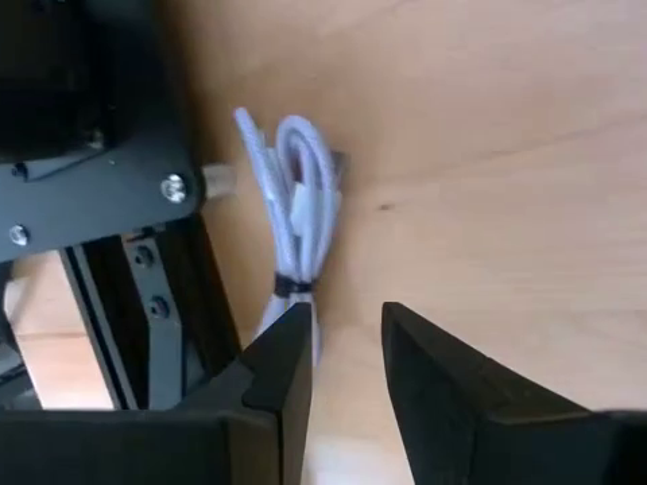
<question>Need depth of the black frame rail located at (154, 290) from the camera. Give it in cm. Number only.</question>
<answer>17</answer>
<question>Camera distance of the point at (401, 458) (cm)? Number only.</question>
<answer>16</answer>
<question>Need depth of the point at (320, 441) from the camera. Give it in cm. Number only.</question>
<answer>18</answer>
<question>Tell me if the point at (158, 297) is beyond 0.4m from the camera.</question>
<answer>no</answer>
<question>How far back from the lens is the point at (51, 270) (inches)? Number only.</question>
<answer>10</answer>
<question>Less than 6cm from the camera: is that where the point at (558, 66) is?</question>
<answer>no</answer>
